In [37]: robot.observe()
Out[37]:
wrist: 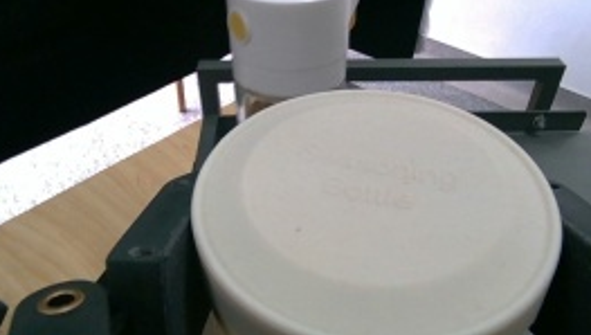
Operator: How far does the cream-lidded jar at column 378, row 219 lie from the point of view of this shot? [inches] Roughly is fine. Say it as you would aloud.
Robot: Three inches
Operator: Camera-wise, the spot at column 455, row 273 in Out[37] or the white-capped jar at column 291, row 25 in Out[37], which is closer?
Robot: The spot at column 455, row 273 in Out[37]
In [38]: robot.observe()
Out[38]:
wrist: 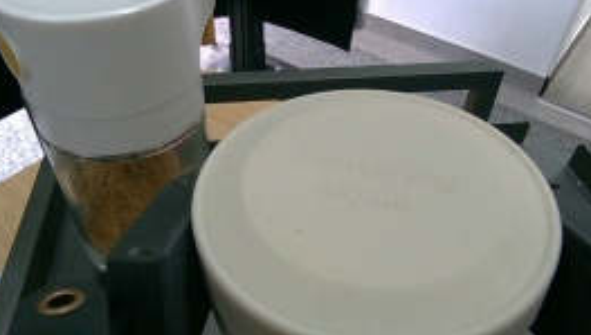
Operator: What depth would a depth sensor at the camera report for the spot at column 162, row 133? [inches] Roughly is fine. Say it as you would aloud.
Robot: Six inches
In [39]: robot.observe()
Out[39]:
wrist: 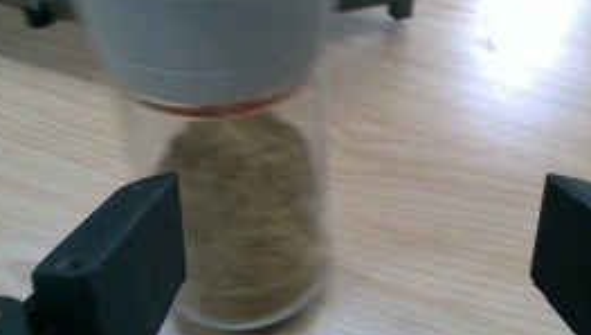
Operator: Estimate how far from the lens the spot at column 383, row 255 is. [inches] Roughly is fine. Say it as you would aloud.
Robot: Six inches
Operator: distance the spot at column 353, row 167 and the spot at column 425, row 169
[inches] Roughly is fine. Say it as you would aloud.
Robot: One inch
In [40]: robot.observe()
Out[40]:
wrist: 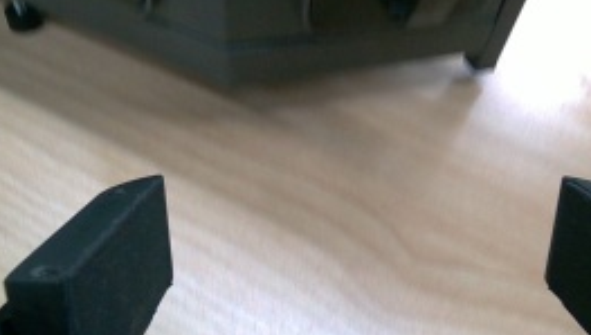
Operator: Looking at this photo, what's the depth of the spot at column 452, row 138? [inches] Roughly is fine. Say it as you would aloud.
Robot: Seven inches
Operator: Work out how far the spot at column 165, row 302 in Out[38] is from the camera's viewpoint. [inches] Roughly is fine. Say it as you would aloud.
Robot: Three inches
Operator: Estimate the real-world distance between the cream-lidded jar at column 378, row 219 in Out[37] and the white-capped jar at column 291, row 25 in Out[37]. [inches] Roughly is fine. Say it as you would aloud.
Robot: Four inches
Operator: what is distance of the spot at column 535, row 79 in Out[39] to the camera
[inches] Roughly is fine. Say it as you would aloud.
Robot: Nine inches
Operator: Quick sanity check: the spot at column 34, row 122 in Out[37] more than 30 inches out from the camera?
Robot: Yep
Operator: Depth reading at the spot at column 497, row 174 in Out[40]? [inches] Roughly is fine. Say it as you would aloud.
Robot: Seven inches
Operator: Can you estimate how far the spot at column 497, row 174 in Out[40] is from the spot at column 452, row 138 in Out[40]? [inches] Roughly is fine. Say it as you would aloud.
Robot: One inch
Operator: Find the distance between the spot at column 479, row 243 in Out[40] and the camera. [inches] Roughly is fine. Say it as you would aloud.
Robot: Six inches
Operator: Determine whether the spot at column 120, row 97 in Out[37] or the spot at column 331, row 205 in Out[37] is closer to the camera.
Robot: The spot at column 331, row 205 in Out[37]
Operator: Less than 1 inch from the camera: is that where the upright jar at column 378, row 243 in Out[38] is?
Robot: Nope
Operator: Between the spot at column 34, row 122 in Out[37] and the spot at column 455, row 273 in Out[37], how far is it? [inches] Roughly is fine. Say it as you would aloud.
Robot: Forty-six inches
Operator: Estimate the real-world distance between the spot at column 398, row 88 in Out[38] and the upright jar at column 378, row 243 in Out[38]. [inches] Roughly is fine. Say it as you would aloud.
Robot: Eight inches
